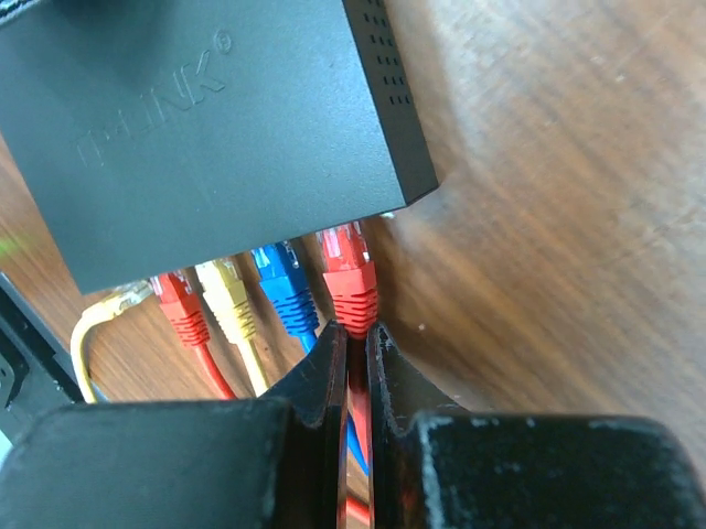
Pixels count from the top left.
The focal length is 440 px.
the spot at 655,292 depth from viewpoint: 0.107 metres
depth of the spot at 296,108: 0.103 metres
depth of the spot at 258,219: 0.119 metres
the spot at 298,128 z-depth: 0.105 metres
the spot at 178,133 depth value: 0.121 metres
distance from camera to the spot at 477,170: 0.116 metres
the spot at 690,225 camera distance: 0.099 metres
the spot at 258,219 to the spot at 178,133 straight line: 0.034 metres
